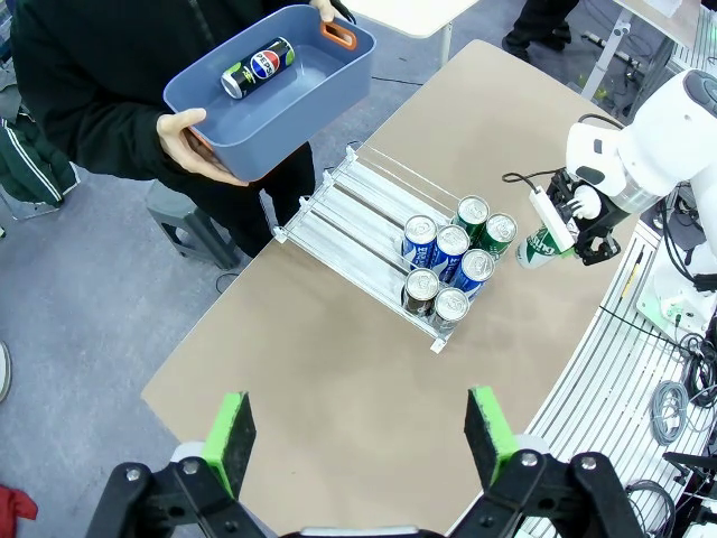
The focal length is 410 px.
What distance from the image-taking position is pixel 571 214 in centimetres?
40.2

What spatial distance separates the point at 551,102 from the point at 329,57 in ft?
1.950

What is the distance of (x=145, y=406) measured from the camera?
4.999 ft

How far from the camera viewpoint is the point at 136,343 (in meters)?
1.622

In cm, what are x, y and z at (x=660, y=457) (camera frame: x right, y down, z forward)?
(71.2, 44.4, 69.1)

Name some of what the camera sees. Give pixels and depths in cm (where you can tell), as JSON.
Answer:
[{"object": "dispenser", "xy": [342, 207], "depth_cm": 78.7}, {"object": "dark can", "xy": [259, 67], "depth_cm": 54.4}, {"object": "tub", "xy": [320, 79]}]

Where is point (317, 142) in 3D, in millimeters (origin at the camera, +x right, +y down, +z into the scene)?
(-218, -643, 1948)

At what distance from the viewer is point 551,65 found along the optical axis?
81.65 inches

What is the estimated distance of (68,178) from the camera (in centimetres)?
182.7

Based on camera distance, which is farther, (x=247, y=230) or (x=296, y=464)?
(x=247, y=230)

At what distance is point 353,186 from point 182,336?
1.220m

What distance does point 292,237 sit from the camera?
77.1 cm

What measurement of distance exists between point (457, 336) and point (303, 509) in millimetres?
411

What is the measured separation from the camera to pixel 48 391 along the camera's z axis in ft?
5.047

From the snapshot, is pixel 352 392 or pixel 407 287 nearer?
pixel 407 287

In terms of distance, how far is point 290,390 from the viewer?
2.230ft

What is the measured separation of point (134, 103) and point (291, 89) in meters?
0.257

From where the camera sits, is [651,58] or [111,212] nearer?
[111,212]
